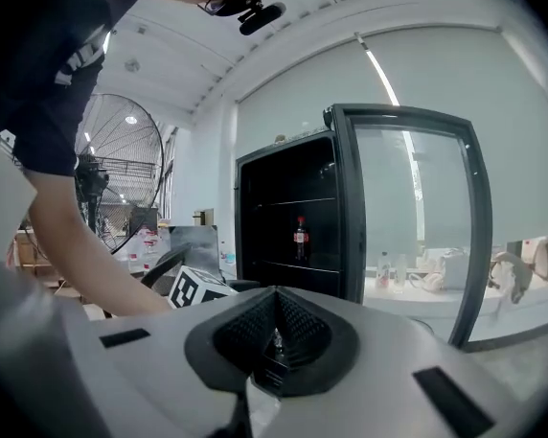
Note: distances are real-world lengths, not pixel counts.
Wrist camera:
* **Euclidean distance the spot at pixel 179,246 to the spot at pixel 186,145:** 2.4 m
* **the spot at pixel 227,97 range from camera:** 1.7 m
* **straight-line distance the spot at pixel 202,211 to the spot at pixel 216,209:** 0.3 m
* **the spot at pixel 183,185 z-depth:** 2.5 m
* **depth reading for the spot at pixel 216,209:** 1.7 m
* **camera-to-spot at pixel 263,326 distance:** 0.1 m
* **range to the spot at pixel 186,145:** 2.6 m
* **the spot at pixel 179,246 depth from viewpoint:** 1.3 m
